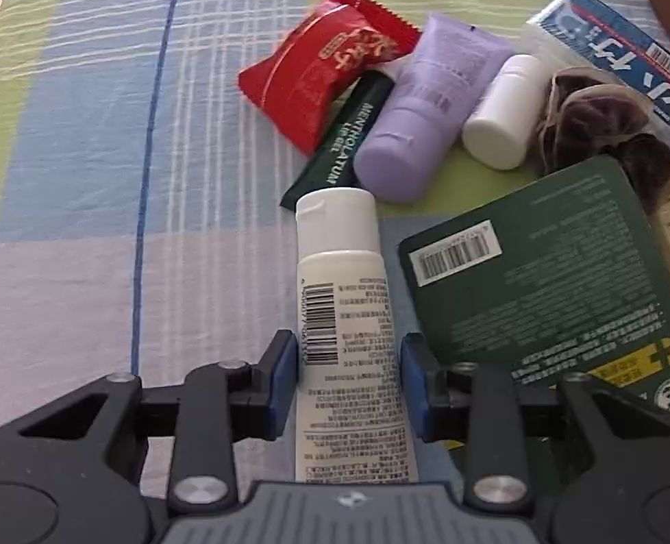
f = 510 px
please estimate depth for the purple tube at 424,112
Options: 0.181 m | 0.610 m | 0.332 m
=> 0.181 m
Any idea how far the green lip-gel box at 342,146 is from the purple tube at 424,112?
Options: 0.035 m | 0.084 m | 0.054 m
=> 0.035 m
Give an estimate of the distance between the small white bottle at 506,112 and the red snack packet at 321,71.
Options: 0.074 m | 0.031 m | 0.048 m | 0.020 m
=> 0.074 m
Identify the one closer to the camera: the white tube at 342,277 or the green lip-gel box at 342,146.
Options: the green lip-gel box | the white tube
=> the white tube
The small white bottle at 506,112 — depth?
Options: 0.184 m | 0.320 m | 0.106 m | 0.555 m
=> 0.184 m
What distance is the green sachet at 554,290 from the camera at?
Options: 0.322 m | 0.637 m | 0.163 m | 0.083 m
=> 0.163 m
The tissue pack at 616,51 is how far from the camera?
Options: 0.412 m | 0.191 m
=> 0.191 m
